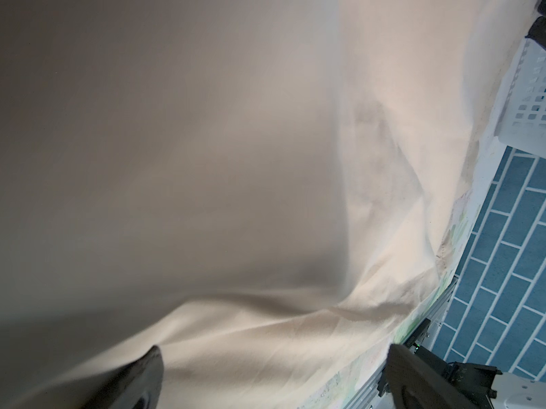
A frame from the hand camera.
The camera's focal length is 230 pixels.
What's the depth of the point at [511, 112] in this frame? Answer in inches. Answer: 14.1 inches
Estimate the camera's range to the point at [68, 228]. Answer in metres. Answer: 0.066 metres
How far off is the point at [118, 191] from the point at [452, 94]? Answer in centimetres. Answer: 23.2 centimetres
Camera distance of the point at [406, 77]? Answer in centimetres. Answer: 13.7 centimetres
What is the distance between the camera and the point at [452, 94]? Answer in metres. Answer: 0.185 metres
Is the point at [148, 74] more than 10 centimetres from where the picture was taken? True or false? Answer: false
